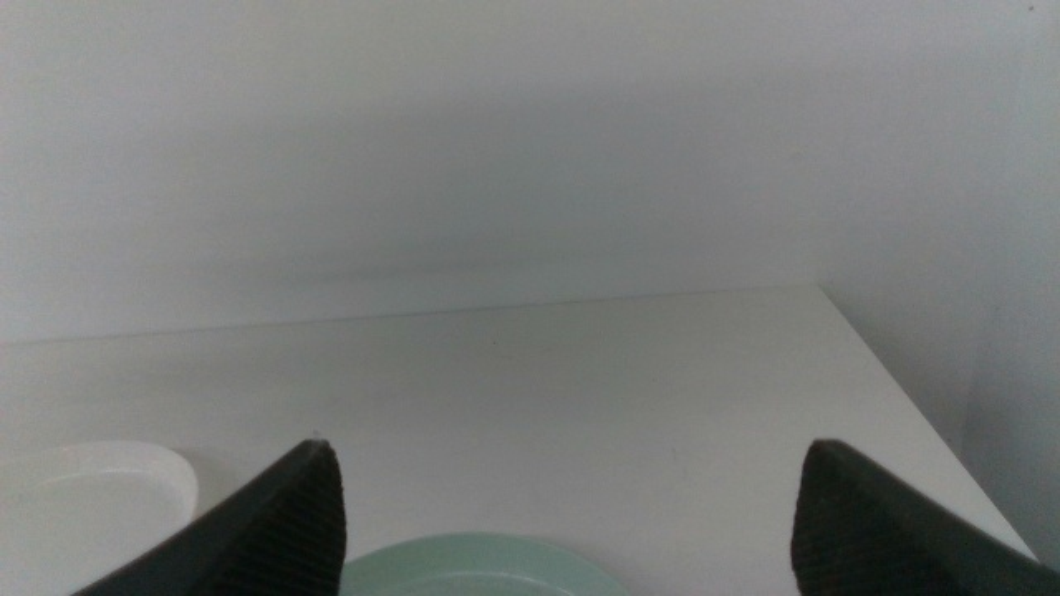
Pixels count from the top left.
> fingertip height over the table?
The tool tip's height over the table is 0.188 meters.
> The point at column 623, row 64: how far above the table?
Relative to the table, the height of the point at column 623, row 64 is 0.200 meters.
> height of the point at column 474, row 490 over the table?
The point at column 474, row 490 is 0.000 meters above the table.
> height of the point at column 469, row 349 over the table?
Relative to the table, the height of the point at column 469, row 349 is 0.000 meters.
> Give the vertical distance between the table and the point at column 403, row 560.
Relative to the table, the height of the point at column 403, row 560 is 0.018 meters.
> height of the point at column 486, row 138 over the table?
Relative to the table, the height of the point at column 486, row 138 is 0.152 meters.
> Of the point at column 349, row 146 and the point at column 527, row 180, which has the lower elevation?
Of the point at column 349, row 146 and the point at column 527, row 180, the point at column 527, row 180 is lower.
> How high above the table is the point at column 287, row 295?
Measured up from the table, the point at column 287, row 295 is at 0.027 meters.
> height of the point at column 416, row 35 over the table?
Measured up from the table, the point at column 416, row 35 is at 0.235 meters.
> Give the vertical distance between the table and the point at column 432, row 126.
The point at column 432, row 126 is 0.165 meters above the table.
